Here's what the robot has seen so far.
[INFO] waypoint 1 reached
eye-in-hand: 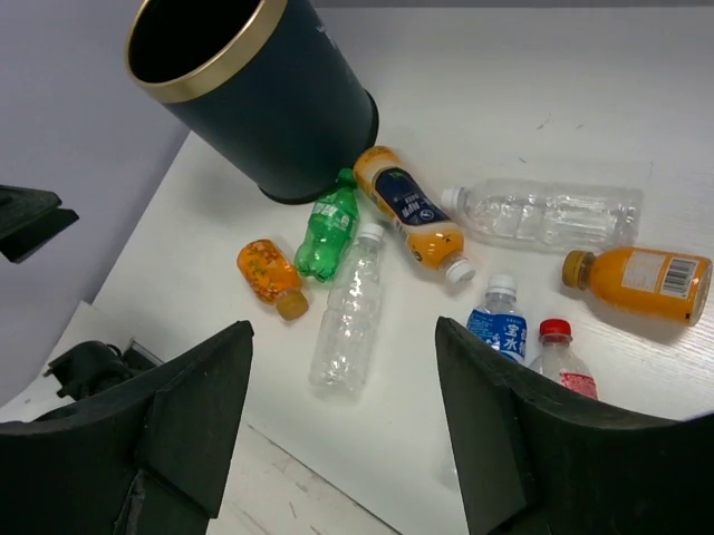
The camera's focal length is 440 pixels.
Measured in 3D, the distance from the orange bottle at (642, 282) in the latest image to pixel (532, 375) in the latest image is 14.3 inches.
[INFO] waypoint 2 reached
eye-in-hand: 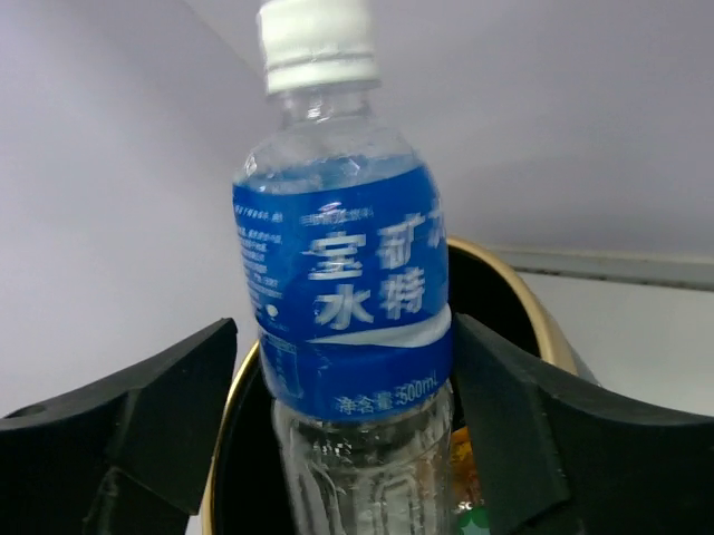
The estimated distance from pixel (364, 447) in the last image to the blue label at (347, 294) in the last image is 1.9 inches.
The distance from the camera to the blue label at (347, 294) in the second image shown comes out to 4.2 inches.
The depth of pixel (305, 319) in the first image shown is 23.7 inches.
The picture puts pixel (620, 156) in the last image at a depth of 14.8 inches.
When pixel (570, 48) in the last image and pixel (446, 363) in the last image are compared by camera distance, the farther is pixel (570, 48) in the last image.
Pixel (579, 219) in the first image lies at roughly 17.4 inches from the camera.
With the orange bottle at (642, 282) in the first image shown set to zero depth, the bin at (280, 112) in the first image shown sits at 5.1 inches.
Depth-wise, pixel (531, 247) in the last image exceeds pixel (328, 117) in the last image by 17.7 inches.
